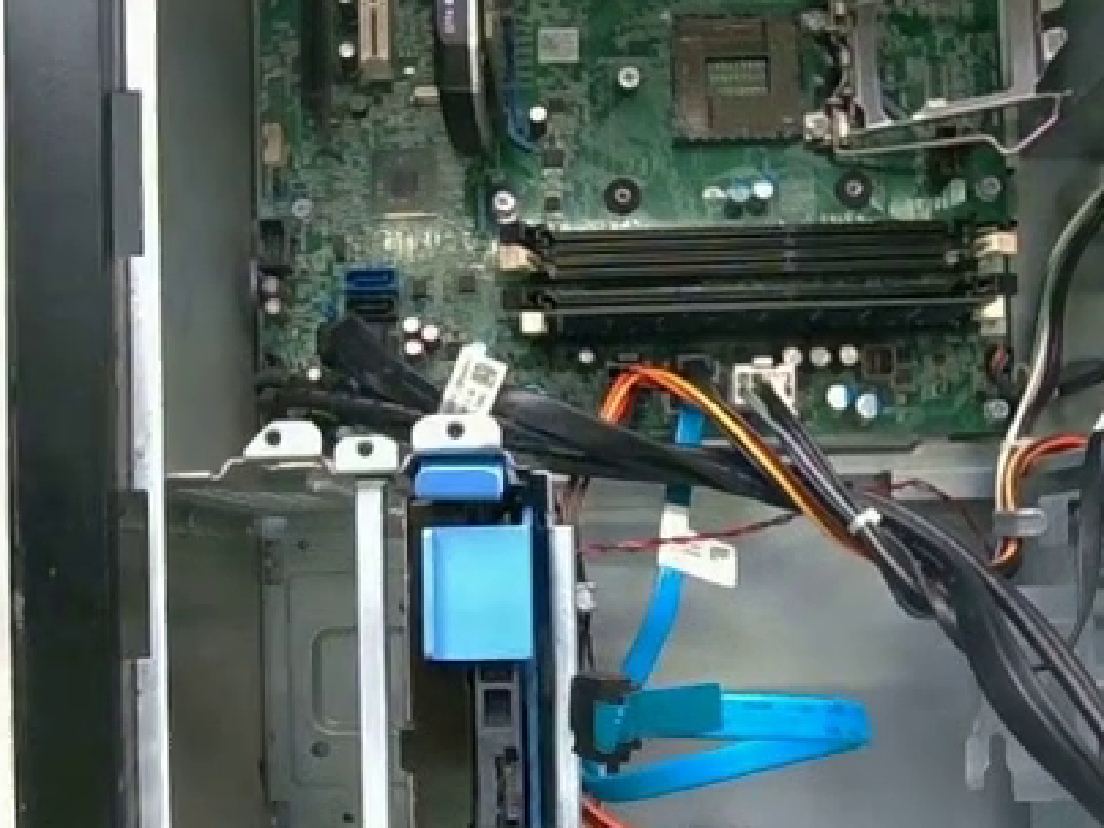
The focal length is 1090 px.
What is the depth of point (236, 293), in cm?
33.4
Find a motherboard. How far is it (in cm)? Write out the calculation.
Location: (561, 99)
Edges: (260, 162), (1006, 162)
Size in pixels = 1006 - 260 = 746 px
True size ~ 24.2 cm
Depth = focal length * true size / size in pixels = 1090 * 24.2 / 746 = 35.4 cm
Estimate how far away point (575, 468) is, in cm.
29.6
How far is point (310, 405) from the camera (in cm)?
31.0
